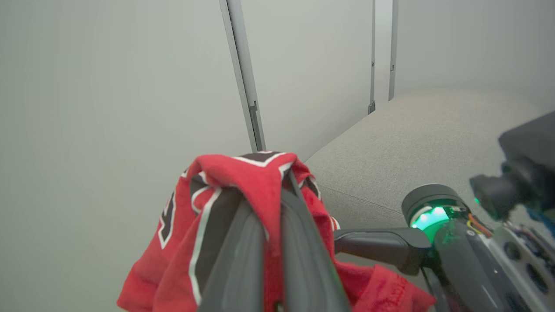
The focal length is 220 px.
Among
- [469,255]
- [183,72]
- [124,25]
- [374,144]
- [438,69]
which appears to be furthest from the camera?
[438,69]

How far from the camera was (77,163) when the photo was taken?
1.357 ft

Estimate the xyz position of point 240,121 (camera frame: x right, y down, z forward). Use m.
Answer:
(-0.123, -0.115, 0.704)

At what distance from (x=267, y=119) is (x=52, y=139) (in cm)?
58.0

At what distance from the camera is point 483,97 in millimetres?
804

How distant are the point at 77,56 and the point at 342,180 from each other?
1.971 feet

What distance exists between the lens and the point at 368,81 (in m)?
1.446

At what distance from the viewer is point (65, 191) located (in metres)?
0.406

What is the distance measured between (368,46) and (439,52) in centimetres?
41.0

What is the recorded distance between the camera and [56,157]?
388 mm

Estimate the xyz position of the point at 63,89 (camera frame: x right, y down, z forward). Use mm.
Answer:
(-400, -123, 376)

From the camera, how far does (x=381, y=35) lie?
1.275m

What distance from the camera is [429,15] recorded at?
103.8 cm

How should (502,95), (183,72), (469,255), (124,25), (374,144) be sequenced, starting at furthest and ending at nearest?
(502,95) → (374,144) → (183,72) → (124,25) → (469,255)

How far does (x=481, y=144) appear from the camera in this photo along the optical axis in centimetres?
49.9

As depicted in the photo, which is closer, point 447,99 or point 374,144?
point 374,144

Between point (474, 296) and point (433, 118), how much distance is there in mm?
751

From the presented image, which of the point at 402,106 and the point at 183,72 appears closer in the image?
the point at 183,72

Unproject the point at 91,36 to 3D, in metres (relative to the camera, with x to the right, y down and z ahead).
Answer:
(-0.362, -0.232, 0.390)

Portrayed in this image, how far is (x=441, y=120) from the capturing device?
659 mm

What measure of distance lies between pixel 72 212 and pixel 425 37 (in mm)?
1568

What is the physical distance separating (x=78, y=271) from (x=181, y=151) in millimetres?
338

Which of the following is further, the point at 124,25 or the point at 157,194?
the point at 157,194
